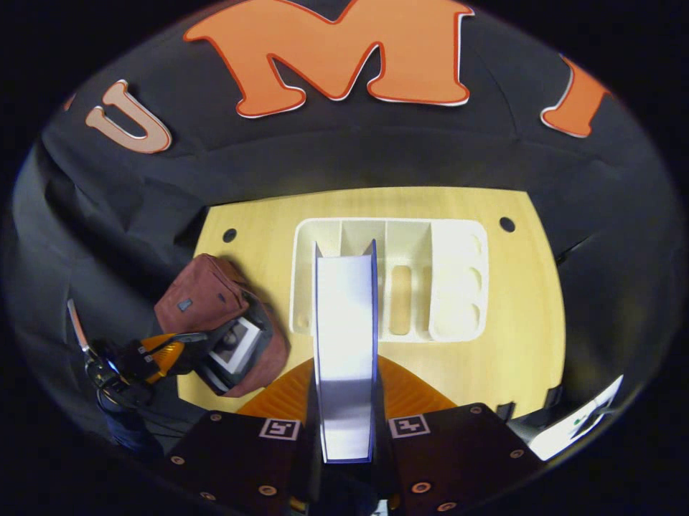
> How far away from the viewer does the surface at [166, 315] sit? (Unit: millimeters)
484
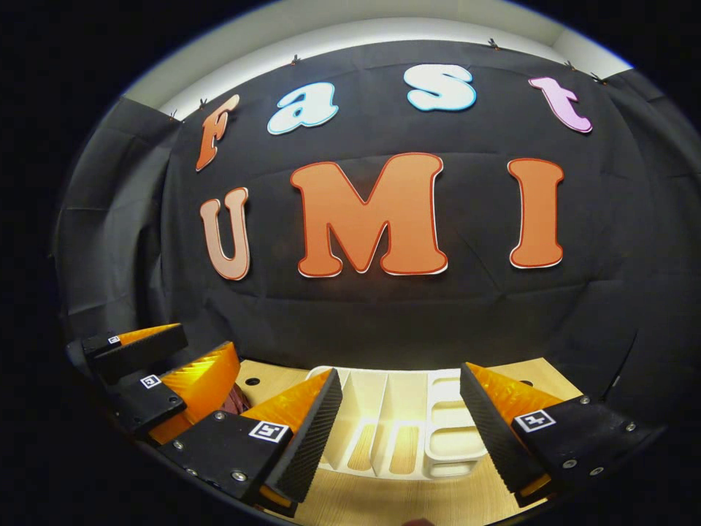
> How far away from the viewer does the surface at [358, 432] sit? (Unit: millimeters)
408
